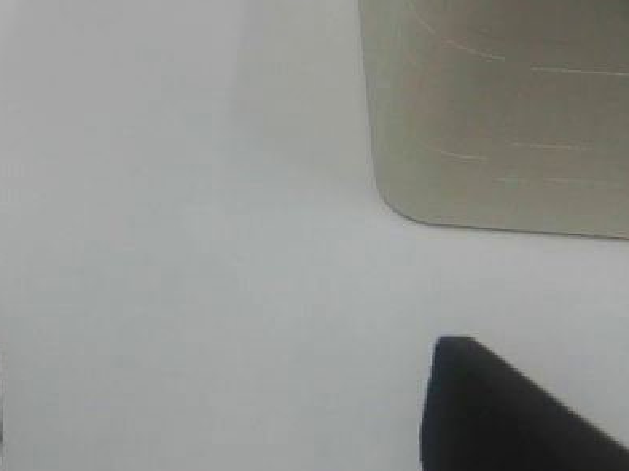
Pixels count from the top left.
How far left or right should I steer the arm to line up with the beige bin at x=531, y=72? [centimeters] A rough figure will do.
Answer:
Looks like 14cm right.
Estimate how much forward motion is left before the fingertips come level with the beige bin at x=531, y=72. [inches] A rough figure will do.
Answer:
About 9in, forward only.
